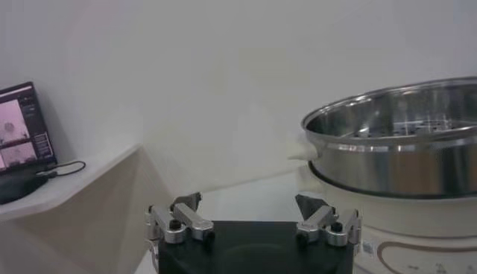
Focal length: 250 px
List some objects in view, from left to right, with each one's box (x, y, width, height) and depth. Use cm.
black laptop: [0, 82, 57, 98], 72.7 cm
white electric cooker: [289, 77, 188, 197], 25.8 cm
stainless steel steamer pot: [302, 77, 175, 122], 24.7 cm

